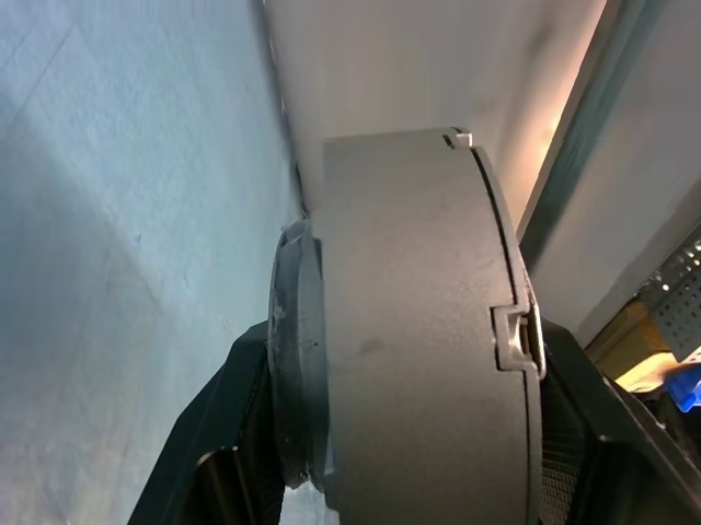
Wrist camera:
What distance is point (369, 226) from the camera at (m)? Digits only.
0.071
Find the distance between point (139, 290) and point (371, 461). I need it in m. Digits only.
0.166
From where this photo was taken, how far away is the housing located at (422, 329) (m)? Digits only.
0.065
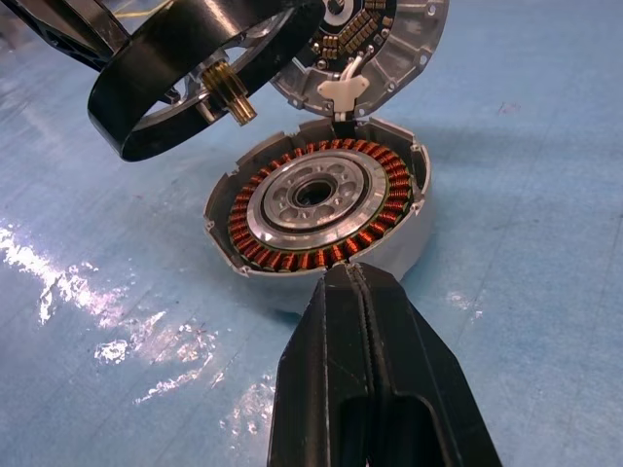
What distance is the motor housing located at (311, 208) from the camera at (m)? Digits only.
0.157
Find the distance between the motor housing located at (311, 208) and point (219, 152). I need it in m. Digits only.
0.136
From where this photo was taken, how far away is point (228, 357) (m)? Digits only.
0.158
